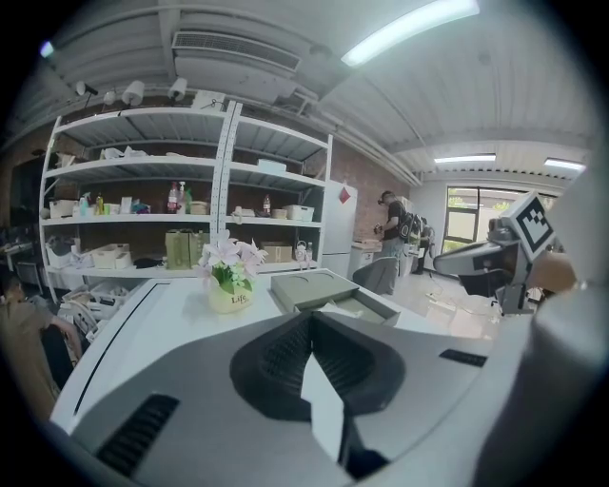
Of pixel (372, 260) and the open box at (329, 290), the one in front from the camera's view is the open box at (329, 290).
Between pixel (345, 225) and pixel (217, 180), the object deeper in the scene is pixel (345, 225).
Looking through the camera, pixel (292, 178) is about 121.5cm away.
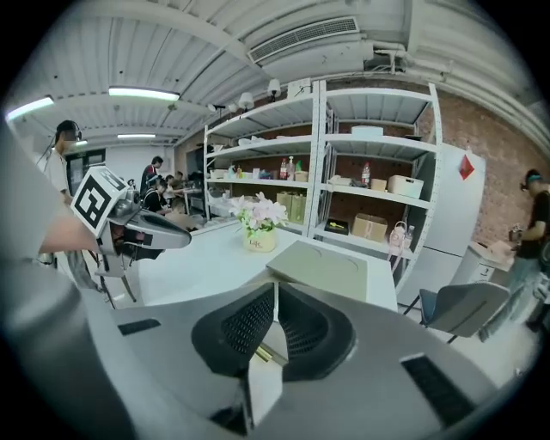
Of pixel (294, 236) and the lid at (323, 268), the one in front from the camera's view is the lid at (323, 268).
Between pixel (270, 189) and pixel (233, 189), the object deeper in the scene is pixel (233, 189).
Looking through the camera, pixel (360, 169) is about 135.8cm away.
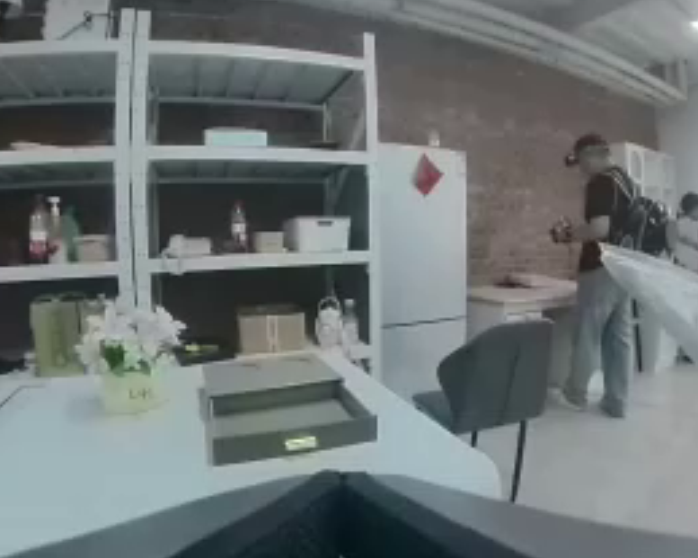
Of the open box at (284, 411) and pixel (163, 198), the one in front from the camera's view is the open box at (284, 411).
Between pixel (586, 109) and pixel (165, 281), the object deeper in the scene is pixel (586, 109).
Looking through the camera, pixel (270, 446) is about 51.6cm away.
